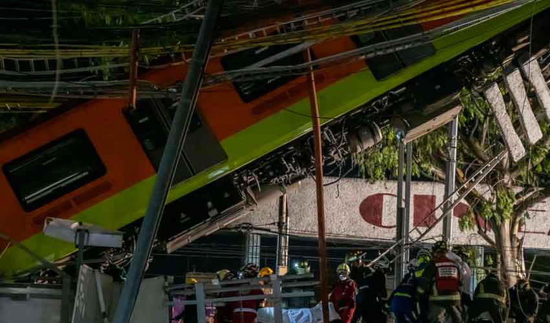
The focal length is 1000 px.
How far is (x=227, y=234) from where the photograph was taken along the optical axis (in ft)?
94.9

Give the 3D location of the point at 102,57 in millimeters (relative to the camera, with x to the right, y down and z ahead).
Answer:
(-1710, -1036, 9898)

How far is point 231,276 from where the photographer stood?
15.1 m

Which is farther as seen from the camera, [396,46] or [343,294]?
[343,294]

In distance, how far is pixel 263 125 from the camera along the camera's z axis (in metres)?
10.5

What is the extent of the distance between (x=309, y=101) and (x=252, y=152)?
80cm

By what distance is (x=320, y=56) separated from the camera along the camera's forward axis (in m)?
10.2

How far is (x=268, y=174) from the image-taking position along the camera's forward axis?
1202 cm

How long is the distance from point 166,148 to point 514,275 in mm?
13983

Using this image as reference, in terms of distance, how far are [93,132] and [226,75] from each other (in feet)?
5.88

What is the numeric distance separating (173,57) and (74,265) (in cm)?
290

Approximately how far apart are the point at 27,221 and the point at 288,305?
40.8 feet

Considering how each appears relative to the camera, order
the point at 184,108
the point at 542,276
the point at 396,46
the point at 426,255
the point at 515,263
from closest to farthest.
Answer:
the point at 184,108
the point at 396,46
the point at 426,255
the point at 515,263
the point at 542,276

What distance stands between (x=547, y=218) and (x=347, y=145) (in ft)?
39.1

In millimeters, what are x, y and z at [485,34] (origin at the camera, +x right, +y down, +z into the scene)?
(2145, -1295, 10164)

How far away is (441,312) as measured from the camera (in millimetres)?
11773

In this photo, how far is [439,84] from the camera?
34.9ft

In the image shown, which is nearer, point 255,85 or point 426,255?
point 255,85

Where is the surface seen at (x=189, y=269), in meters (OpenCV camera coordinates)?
(-2.44, 3.09, 28.64)

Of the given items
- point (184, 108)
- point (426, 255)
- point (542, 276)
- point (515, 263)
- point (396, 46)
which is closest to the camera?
point (184, 108)

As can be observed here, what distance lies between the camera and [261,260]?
2761 centimetres

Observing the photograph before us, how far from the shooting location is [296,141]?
11.3 m

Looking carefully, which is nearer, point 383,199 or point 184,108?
point 184,108
